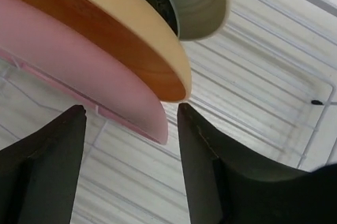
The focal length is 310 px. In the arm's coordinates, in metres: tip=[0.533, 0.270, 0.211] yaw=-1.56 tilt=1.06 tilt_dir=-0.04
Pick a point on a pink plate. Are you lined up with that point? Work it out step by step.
Pink plate: pixel (30, 29)
Spot straight below the gripper: (130, 111)
Offset right in the image ~ -0.043 m
Offset up in the image ~ 0.033 m
Image right, in the arm's axes = (cos(yaw), sin(yaw)) = (cos(-1.56), sin(-1.56)) = (0.011, -1.000)
Image up, in the arm's axes = (-sin(yaw), cos(yaw)) = (1.000, 0.011)
Move = offset right * image right + offset up * image up = -0.043 * (0.011, -1.000) + 0.033 * (1.000, 0.011) = (0.033, 0.043) m
Goal = tip + move = (0.533, 0.270) + (0.033, 0.043) = (0.566, 0.313) m
Length of the move = sqrt(0.033**2 + 0.043**2) = 0.054 m
Lined up (within 0.02 m)? 0.054 >= 0.02, so no
